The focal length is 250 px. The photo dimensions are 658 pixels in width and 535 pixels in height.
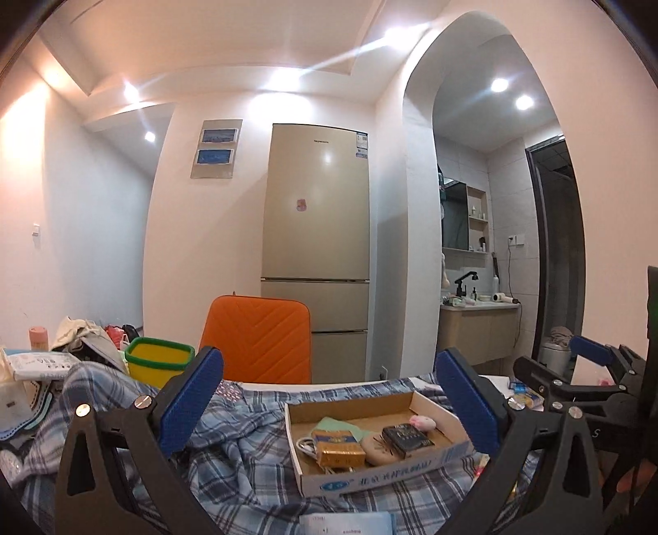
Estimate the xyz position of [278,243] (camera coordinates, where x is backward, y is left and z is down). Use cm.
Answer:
(-115.0, 22.9, -14.6)

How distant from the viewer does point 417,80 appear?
1209mm

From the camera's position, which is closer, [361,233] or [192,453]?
[192,453]

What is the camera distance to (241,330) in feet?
2.406

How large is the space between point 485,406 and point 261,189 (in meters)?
1.764

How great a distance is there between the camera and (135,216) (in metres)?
2.631

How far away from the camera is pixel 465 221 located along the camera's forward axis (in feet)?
6.174

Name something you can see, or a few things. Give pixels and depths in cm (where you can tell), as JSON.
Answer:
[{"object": "open cardboard box", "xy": [370, 481], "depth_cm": 20.8}, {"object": "orange pack", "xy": [337, 445], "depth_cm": 25.2}, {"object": "white cable", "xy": [304, 445]}, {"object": "blue plaid shirt", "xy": [229, 444], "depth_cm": 25.9}, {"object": "pink plush bunny", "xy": [423, 422], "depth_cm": 32.5}]

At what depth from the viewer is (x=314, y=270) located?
1.179 m

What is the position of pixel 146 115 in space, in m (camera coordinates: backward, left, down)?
(-1.554, 1.709, -1.494)

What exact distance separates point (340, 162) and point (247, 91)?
1227mm

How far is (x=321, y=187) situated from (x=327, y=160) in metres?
0.156

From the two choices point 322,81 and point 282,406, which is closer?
point 282,406

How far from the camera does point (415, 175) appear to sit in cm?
137.9

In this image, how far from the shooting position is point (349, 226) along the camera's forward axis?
1216 millimetres

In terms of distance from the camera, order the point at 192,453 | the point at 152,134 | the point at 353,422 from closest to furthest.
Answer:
the point at 192,453 → the point at 353,422 → the point at 152,134

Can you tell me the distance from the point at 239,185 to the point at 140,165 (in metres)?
2.296

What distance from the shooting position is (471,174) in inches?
78.44
